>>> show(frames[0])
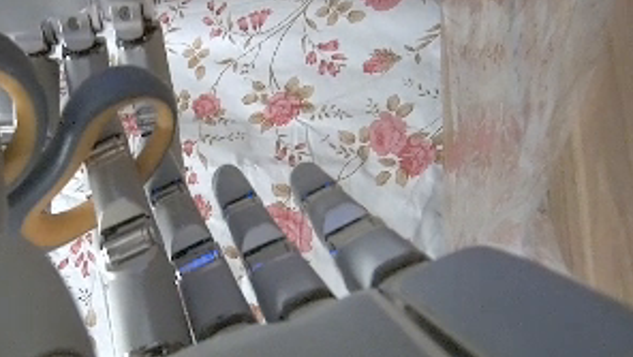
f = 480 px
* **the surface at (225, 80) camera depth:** 824 millimeters
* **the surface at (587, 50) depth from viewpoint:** 323 millimeters
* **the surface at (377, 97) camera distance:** 782 millimeters
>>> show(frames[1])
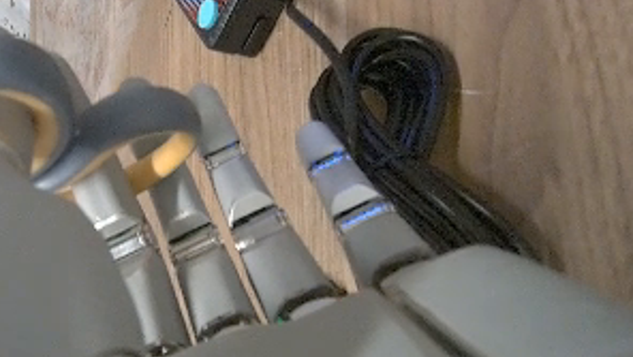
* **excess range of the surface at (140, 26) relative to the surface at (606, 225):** 236 millimeters
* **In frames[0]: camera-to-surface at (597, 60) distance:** 312 millimeters
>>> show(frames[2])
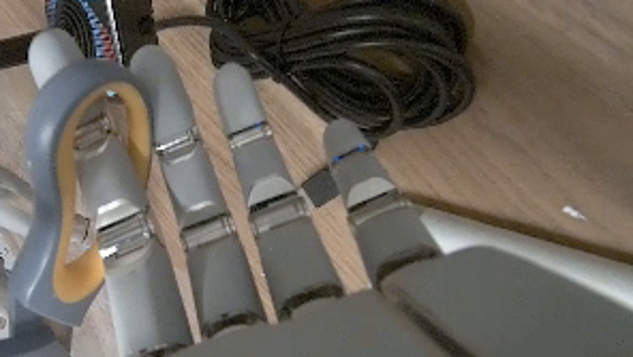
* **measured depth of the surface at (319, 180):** 259 millimeters
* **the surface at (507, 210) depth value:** 225 millimeters
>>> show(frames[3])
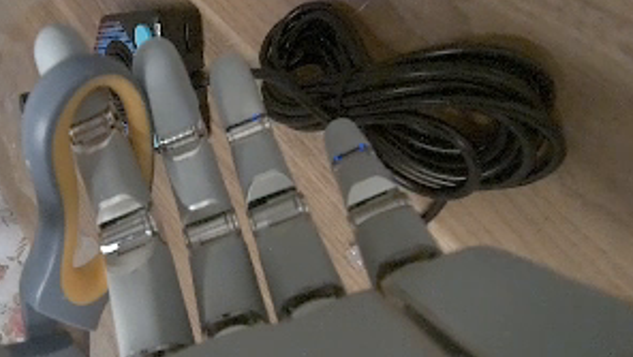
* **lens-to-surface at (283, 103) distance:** 231 millimeters
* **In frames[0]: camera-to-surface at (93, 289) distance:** 674 millimeters
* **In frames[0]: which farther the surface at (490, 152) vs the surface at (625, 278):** The surface at (490, 152)
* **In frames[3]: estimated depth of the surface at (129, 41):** 299 millimeters
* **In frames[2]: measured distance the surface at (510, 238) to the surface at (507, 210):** 11 millimeters
